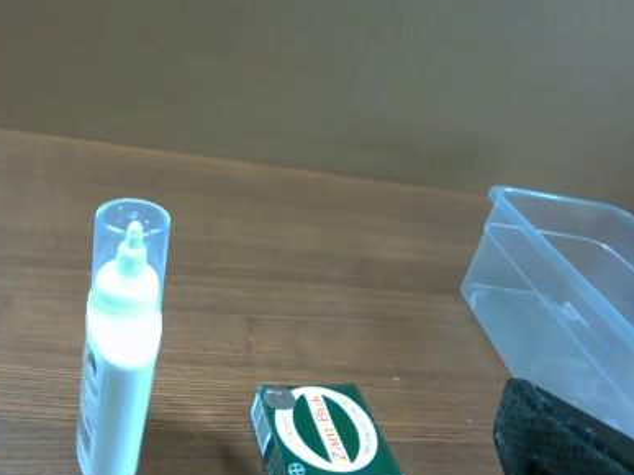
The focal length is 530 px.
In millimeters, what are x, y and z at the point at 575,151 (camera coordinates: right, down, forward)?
(325, -110, 718)

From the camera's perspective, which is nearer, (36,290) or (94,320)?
(94,320)

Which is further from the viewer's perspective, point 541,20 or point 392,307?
point 541,20

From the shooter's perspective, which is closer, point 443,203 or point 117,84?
point 117,84

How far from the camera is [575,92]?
2.198 ft

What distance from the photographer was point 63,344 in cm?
31.6

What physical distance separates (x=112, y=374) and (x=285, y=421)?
11.3 cm

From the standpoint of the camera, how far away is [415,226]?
0.595 meters

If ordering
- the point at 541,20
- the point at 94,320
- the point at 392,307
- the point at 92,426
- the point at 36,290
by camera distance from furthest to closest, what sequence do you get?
1. the point at 541,20
2. the point at 392,307
3. the point at 36,290
4. the point at 92,426
5. the point at 94,320

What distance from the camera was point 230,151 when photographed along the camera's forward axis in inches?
24.12

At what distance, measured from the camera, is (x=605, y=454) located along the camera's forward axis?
0.074 meters

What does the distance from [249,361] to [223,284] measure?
8.3 centimetres

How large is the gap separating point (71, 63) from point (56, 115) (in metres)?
0.061

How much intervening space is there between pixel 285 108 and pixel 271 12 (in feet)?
0.349

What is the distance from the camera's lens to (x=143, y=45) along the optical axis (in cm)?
52.5

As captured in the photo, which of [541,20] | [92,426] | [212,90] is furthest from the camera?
[541,20]

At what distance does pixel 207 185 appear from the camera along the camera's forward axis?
54.5 centimetres

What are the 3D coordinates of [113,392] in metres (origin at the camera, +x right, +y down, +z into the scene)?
(-0.082, 0.063, 0.208)

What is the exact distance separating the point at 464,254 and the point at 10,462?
1.472ft

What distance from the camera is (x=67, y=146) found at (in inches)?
21.22

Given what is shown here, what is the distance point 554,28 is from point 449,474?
0.507 meters

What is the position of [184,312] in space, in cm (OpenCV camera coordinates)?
(-9.5, 5.3, 37.3)

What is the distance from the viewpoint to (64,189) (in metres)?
0.467
